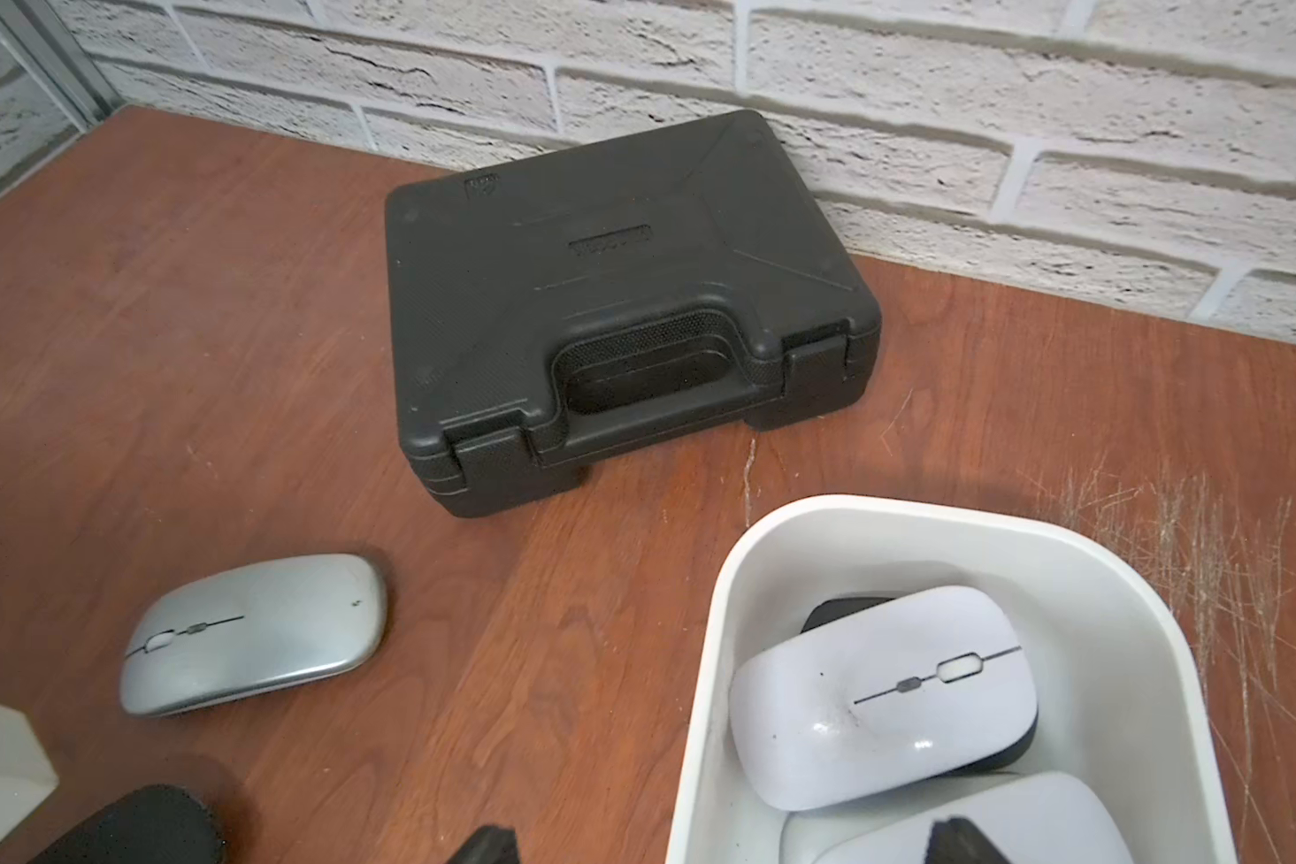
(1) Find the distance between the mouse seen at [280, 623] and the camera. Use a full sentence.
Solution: Relative to the camera, the mouse seen at [280, 623] sits at a depth of 26.6cm.
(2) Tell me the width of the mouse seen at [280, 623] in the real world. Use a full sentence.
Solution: The mouse seen at [280, 623] is approximately 5.8cm in width.
